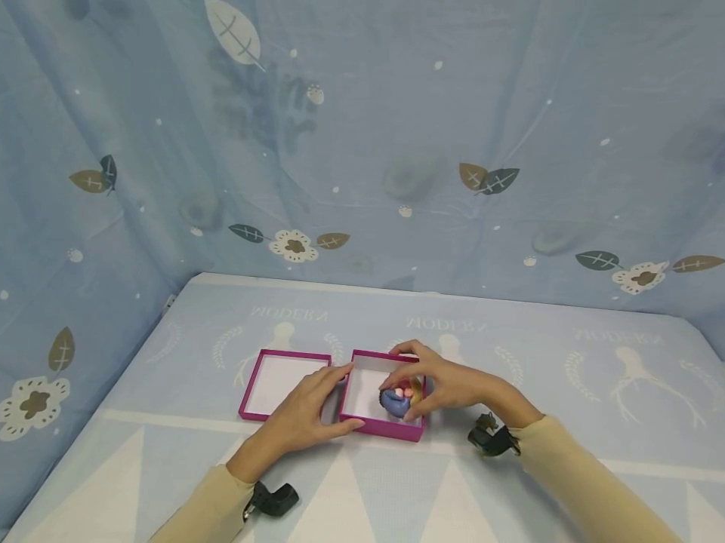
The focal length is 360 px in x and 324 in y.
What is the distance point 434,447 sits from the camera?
0.52 metres

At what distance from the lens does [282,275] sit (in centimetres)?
74.4

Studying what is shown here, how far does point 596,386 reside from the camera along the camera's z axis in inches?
23.51

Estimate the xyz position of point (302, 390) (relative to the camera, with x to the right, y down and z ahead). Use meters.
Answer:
(-0.085, 0.187, 0.501)

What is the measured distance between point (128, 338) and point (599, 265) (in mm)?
847

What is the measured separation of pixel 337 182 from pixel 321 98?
0.14 m

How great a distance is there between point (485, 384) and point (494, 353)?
0.20 metres

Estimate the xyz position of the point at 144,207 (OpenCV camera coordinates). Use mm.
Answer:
(-392, -127, 623)

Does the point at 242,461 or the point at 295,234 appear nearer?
the point at 242,461

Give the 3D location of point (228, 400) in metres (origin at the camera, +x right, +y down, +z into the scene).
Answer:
(-0.212, 0.227, 0.553)

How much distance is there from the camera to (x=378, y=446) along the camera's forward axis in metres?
0.51

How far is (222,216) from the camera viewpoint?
0.65 m

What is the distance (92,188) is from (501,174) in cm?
60.7

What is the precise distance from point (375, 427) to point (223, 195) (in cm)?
47.9

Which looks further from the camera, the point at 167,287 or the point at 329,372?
the point at 167,287

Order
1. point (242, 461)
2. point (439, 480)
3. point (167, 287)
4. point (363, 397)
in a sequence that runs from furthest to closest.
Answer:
point (167, 287)
point (363, 397)
point (439, 480)
point (242, 461)

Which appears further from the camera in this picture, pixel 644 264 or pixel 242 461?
pixel 644 264

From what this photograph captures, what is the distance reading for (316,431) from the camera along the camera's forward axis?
46.0 cm

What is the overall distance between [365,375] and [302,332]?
148 millimetres

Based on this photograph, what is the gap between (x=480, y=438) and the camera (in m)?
0.47

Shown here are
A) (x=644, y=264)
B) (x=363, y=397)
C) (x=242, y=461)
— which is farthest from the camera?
(x=644, y=264)

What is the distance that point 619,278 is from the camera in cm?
65.7

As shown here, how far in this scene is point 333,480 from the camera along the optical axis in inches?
18.82
